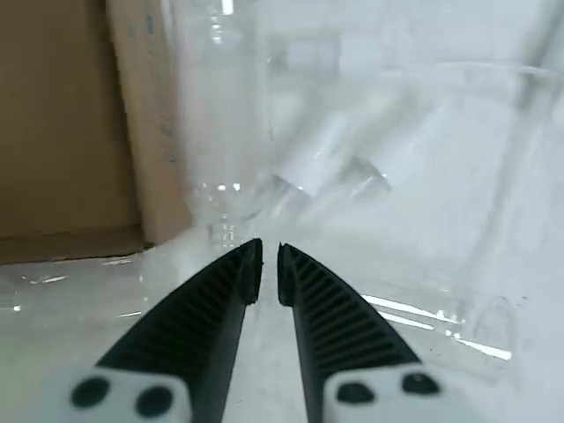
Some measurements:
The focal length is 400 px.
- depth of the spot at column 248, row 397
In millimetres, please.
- 210 mm.
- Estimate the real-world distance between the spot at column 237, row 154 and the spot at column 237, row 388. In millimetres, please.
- 122 mm.
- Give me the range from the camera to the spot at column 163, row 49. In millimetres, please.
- 196 mm.
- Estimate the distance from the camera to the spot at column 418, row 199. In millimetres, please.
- 200 mm.
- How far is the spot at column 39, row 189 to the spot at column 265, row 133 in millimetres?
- 124 mm.
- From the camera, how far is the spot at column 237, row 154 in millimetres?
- 205 mm.
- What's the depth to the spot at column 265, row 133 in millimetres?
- 203 mm.
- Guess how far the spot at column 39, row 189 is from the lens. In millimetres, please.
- 211 mm.
